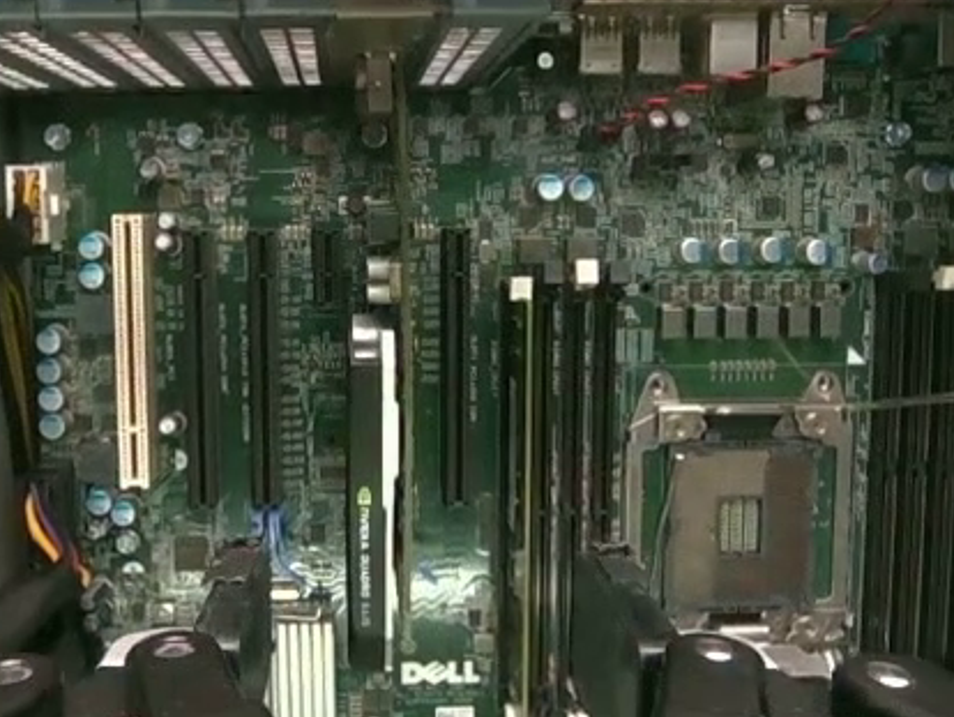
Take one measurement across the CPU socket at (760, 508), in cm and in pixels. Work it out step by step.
Real size ≈ 7.7 cm
Edge pixels: (625, 508), (851, 508)
Size in the image = 851 - 625 = 226 px
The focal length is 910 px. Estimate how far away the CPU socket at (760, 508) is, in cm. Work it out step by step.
Distance from the camera = focal length · real size / size in the image = 910 · 7.7 / 226 = 31.0 cm
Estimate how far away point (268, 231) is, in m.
0.285
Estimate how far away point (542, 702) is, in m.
0.298
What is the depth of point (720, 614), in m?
0.302
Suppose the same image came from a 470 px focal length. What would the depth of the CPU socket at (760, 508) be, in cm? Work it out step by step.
Distance from the camera = focal length · real size / size in the image = 470 · 7.7 / 226 = 16.0 cm
